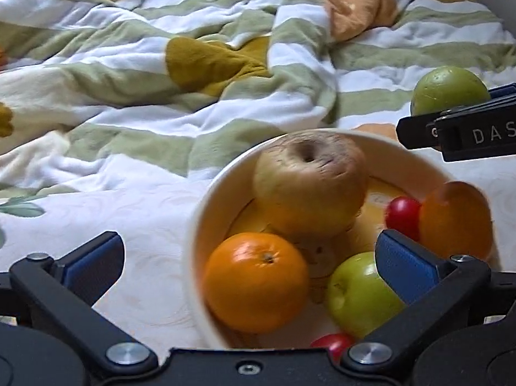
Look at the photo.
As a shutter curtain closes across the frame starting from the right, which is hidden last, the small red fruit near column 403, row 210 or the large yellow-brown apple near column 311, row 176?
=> The large yellow-brown apple
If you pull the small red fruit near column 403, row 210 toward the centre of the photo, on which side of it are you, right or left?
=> Left
